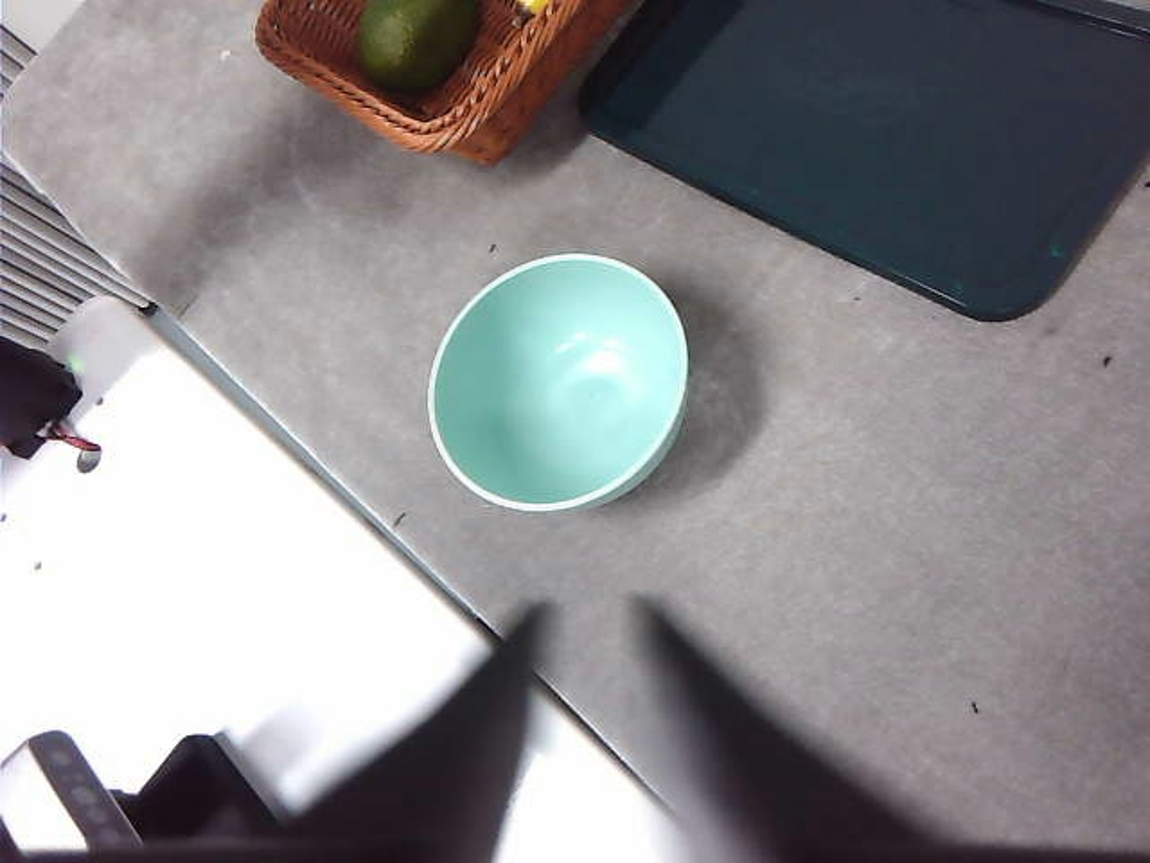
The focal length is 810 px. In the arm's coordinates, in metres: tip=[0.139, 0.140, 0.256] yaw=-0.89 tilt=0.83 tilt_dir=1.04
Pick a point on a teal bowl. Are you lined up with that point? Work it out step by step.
Teal bowl: at (557, 394)
Where the gripper would land if lowered straight down: (796, 715)
Error right in the picture ≈ -0.100 m
Error up in the picture ≈ 0.150 m
Picture right, in the arm's axes = (cos(yaw), sin(yaw)) = (cos(-0.89), sin(-0.89)) = (0.629, -0.777)
Picture up, in the arm's axes = (-sin(yaw), cos(yaw)) = (0.777, 0.629)
Move = error right × picture right + error up × picture up = -0.100 × (0.629, -0.777) + 0.150 × (0.777, 0.629) = (0.054, 0.172) m
Goal = tip + move = (0.139, 0.140) + (0.054, 0.172) = (0.193, 0.312) m
Length of the move = √(0.054² + 0.172²) = 0.180 m
Lined up (within 0.02 m)? 0.180 ≥ 0.02, so no
